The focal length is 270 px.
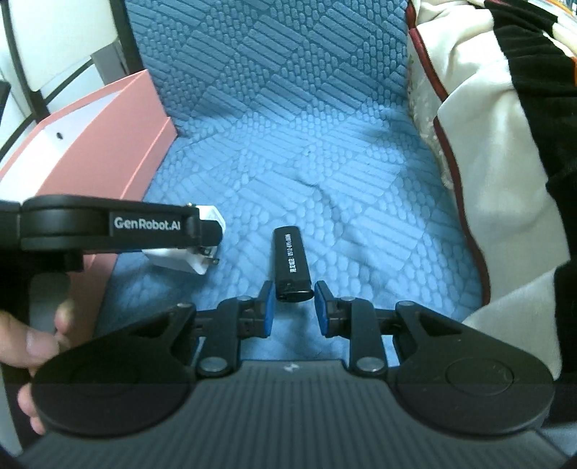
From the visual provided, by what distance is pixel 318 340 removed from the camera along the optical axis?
18.2cm

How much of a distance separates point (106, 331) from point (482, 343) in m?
0.280

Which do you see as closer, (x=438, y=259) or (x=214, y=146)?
(x=438, y=259)

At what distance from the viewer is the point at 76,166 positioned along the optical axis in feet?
0.619

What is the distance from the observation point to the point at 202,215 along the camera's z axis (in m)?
0.197

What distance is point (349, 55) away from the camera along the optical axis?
289 millimetres

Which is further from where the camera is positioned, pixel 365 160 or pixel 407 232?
pixel 365 160

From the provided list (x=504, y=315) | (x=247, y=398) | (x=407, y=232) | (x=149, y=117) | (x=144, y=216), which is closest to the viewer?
(x=247, y=398)

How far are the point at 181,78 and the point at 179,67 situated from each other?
17 millimetres

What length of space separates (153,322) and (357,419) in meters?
0.067

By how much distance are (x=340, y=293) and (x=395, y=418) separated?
16.4cm

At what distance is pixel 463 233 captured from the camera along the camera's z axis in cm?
21.4

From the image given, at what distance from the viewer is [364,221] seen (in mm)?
240

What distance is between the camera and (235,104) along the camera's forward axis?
351 millimetres

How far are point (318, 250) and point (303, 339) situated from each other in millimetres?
77

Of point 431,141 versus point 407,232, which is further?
point 431,141

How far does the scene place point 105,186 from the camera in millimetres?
232

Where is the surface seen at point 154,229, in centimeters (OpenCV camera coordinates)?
(-6.0, 0.3, 10.6)

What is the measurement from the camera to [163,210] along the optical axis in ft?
0.361

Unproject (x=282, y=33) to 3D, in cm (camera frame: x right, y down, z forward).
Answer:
(-1.2, -23.7, 27.5)

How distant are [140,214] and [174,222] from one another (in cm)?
2.0

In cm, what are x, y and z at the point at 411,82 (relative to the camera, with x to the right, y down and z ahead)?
(15.9, -18.9, 30.0)

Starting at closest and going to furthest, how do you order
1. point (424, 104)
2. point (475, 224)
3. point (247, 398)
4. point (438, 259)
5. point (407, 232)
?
point (247, 398) → point (475, 224) → point (438, 259) → point (407, 232) → point (424, 104)
